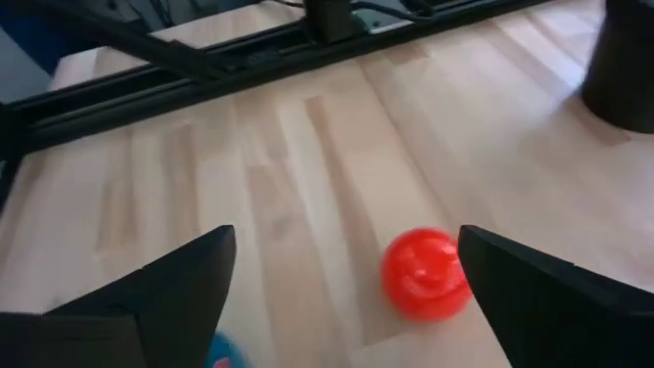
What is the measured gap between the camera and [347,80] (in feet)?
1.15

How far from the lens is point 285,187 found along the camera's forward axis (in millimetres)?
282

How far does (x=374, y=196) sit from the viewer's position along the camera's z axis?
265 millimetres

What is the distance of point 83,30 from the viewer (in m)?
0.28

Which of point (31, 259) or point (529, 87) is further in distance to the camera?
point (529, 87)

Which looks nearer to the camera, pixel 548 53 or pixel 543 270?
pixel 543 270

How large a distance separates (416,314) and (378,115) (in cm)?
18.8

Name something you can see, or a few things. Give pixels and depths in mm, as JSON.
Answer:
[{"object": "black frame rail", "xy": [255, 51], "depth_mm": 375}]

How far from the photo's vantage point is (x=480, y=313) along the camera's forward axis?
0.20m

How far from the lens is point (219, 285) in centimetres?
9.2

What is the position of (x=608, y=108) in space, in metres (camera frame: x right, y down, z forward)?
(0.230, -0.061, 0.267)

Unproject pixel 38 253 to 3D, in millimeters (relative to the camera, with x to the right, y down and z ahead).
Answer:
(-240, 58, 276)

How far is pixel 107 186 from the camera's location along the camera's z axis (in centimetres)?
31.0

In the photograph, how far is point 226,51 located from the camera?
0.37m

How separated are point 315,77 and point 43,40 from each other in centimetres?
64.0

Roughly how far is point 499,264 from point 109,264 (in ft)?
0.92

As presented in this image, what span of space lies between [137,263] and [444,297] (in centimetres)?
22.5

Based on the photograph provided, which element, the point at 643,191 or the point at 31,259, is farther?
the point at 31,259
